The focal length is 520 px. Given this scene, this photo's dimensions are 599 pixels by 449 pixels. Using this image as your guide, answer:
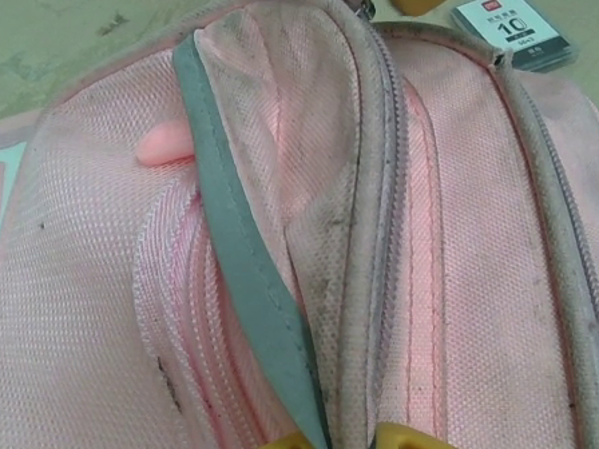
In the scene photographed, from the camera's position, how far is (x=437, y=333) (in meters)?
0.101

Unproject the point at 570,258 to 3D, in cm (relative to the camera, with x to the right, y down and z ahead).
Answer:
(5.7, 0.7, 10.5)

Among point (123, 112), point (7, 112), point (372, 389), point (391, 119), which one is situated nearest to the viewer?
point (372, 389)

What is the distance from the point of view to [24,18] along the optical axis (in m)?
0.523

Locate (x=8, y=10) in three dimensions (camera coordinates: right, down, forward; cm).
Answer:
(-27.8, -20.5, 53.7)

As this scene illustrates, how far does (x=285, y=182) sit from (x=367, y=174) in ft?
0.070

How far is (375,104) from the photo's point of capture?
3.92 inches

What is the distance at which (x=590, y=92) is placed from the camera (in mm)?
332

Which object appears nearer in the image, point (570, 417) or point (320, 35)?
point (570, 417)

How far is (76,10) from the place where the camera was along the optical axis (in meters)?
0.514

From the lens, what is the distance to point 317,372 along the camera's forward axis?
0.082m

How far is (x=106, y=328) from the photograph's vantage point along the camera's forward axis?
127 millimetres

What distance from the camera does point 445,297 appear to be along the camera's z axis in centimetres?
10.5

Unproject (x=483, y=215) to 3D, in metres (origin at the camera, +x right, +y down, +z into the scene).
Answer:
(0.041, -0.002, 0.114)

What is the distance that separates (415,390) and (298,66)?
0.074 metres

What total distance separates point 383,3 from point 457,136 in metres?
0.344

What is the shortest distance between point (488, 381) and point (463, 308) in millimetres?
16

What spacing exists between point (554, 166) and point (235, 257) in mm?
75

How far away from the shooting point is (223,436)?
103 mm

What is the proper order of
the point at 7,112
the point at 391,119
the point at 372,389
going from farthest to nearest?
the point at 7,112, the point at 391,119, the point at 372,389

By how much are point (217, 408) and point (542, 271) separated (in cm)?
7.3

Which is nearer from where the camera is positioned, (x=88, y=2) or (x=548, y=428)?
(x=548, y=428)

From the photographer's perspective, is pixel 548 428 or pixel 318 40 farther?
pixel 318 40
